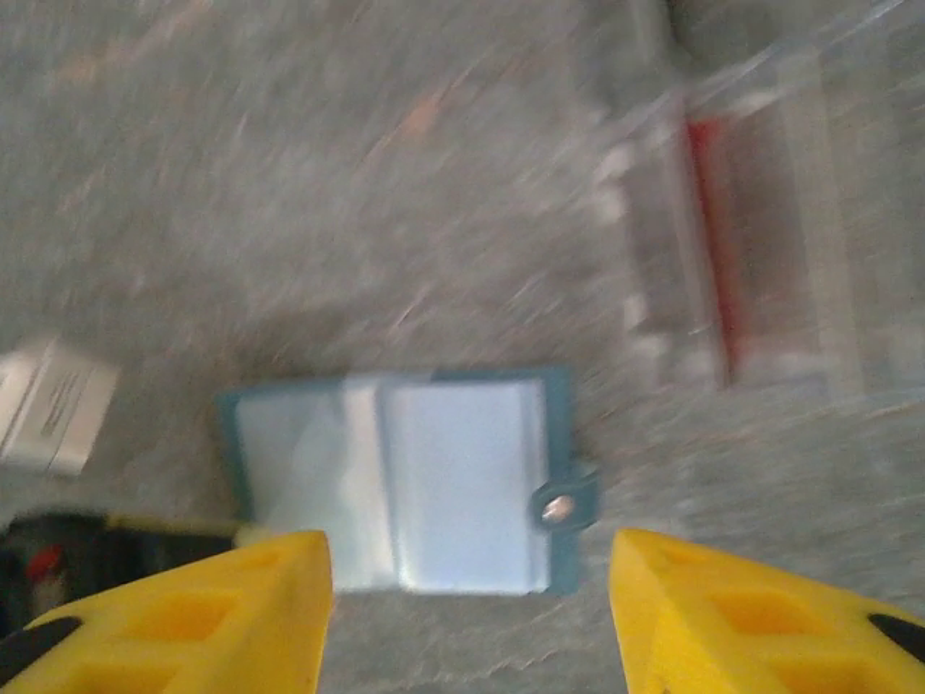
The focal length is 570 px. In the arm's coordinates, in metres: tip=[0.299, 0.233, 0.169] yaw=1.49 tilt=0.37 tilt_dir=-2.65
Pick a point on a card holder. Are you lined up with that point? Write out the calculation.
Card holder: pixel (405, 483)
Spot straight below the gripper: (544, 372)
Offset right in the picture ≈ -0.061 m
Offset up in the picture ≈ -0.052 m
Picture right, in the arm's axes = (cos(yaw), sin(yaw)) = (cos(1.49), sin(1.49)) = (0.081, 0.997)
Picture up, in the arm's axes = (-sin(yaw), cos(yaw)) = (-0.997, 0.081)
Move = offset right × picture right + offset up × picture up = -0.061 × (0.081, 0.997) + (-0.052) × (-0.997, 0.081) = (0.047, -0.065) m
Goal = tip + move = (0.299, 0.233) + (0.047, -0.065) = (0.346, 0.168) m
Distance to move = √(0.047² + (-0.065)²) = 0.080 m
Lined up (within 0.02 m)? 0.080 ≥ 0.02, so no
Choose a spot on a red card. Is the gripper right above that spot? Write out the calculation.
Red card: pixel (711, 246)
Spot straight below the gripper: (544, 372)
Offset right in the picture ≈ 0.066 m
Offset up in the picture ≈ 0.053 m
Picture right, in the arm's axes = (cos(yaw), sin(yaw)) = (cos(1.49), sin(1.49)) = (0.081, 0.997)
Picture up, in the arm's axes = (-sin(yaw), cos(yaw)) = (-0.997, 0.081)
Move = offset right × picture right + offset up × picture up = 0.066 × (0.081, 0.997) + 0.053 × (-0.997, 0.081) = (-0.047, 0.070) m
Goal = tip + move = (0.299, 0.233) + (-0.047, 0.070) = (0.252, 0.303) m
Distance to move = √((-0.047)² + 0.070²) = 0.084 m
Lined up (within 0.02 m)? 0.084 ≥ 0.02, so no
